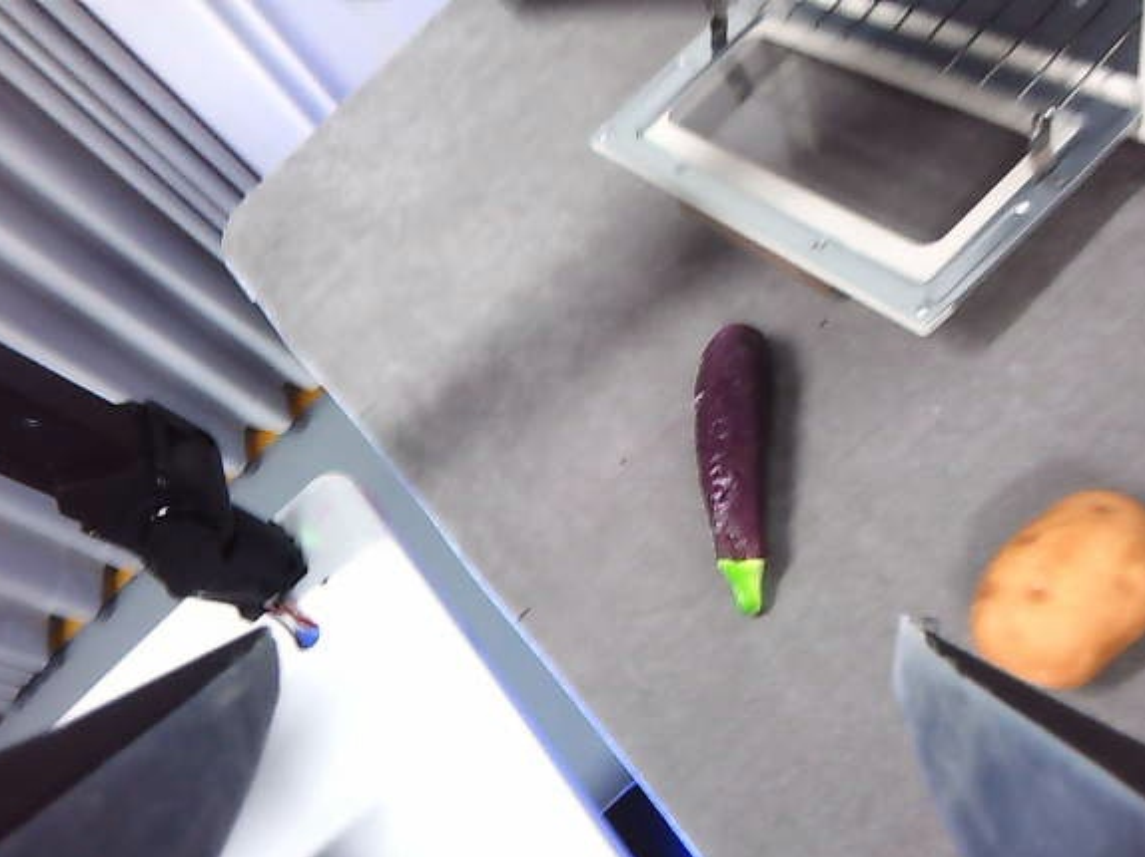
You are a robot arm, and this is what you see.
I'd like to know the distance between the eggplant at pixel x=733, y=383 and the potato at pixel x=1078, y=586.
7.9 in.

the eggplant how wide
1.4 in.

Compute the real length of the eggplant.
6.1 in.

